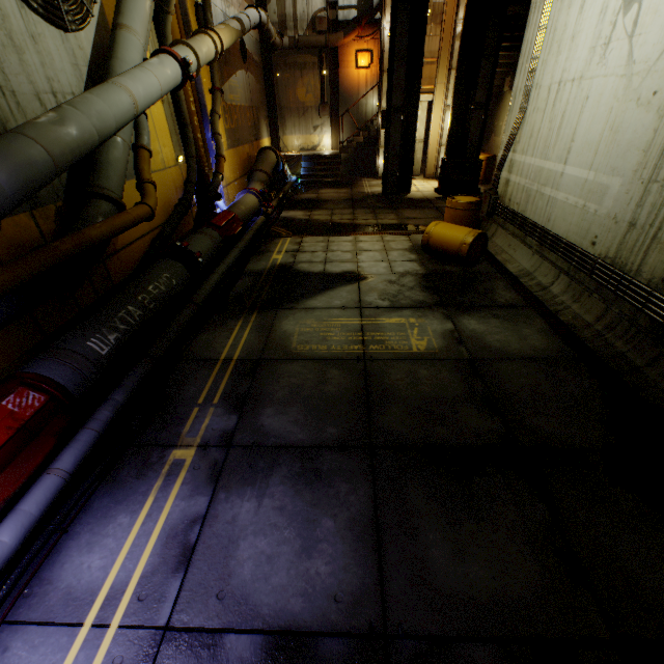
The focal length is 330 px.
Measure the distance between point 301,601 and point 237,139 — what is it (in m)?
14.6

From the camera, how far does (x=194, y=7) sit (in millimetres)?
9367

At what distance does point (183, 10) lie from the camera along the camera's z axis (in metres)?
9.00

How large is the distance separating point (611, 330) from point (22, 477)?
7.14 meters

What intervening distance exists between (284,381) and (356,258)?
4521 millimetres

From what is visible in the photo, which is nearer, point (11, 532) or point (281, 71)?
point (11, 532)

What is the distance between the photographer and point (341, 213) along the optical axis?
11.7 m

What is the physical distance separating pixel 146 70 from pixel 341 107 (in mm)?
15499

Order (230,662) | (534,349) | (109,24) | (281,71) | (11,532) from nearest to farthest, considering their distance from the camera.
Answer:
(230,662), (11,532), (534,349), (109,24), (281,71)

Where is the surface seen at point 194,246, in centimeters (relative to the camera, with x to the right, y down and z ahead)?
(-284, -177, 686)

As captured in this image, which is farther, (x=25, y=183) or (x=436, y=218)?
(x=436, y=218)

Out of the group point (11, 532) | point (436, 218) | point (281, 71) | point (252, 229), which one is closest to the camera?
point (11, 532)

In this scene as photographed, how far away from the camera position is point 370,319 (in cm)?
565

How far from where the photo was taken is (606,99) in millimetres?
4977

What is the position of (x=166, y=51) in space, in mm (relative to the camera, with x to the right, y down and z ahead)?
(-2942, -4989, 5902)

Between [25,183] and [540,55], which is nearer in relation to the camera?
[25,183]

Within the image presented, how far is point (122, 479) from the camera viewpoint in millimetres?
3244

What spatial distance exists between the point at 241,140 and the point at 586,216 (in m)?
12.7

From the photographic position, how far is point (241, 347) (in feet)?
16.6

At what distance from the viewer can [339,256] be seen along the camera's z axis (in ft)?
26.8

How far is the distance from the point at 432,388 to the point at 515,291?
3.47 meters

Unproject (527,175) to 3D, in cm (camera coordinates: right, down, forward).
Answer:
(421, -336, 715)

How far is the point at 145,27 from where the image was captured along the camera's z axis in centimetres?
584
